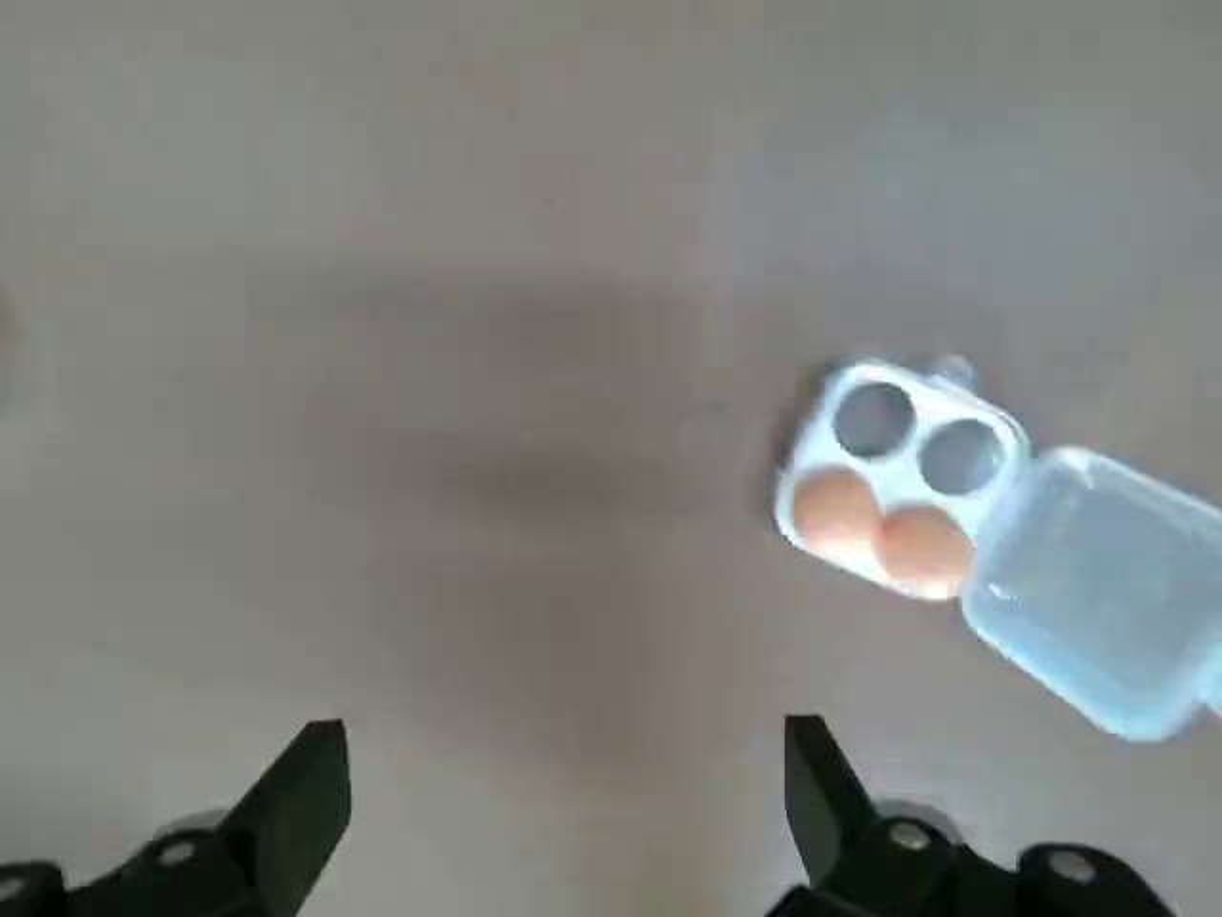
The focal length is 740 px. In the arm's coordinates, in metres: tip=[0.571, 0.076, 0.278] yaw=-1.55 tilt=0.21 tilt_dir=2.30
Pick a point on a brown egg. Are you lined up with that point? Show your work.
Brown egg: pixel (927, 553)
Where the gripper would land: (677, 437)
Offset right in the picture ≈ 0.127 m
Offset up in the picture ≈ -0.044 m
Picture right, in the arm's axes = (cos(yaw), sin(yaw)) = (cos(-1.55), sin(-1.55)) = (0.021, -1.000)
Picture up, in the arm's axes = (-sin(yaw), cos(yaw)) = (1.000, 0.021)
Move = offset right · picture right + offset up · picture up = 0.127 · (0.021, -1.000) + (-0.044) · (1.000, 0.021) = (-0.041, -0.128) m
New position = tip + move = (0.571, 0.076) + (-0.041, -0.128) = (0.530, -0.052) m
Length of the move = √((-0.041)² + (-0.128)²) = 0.134 m
Lined up (within 0.02 m)? 0.134 ≥ 0.02, so no
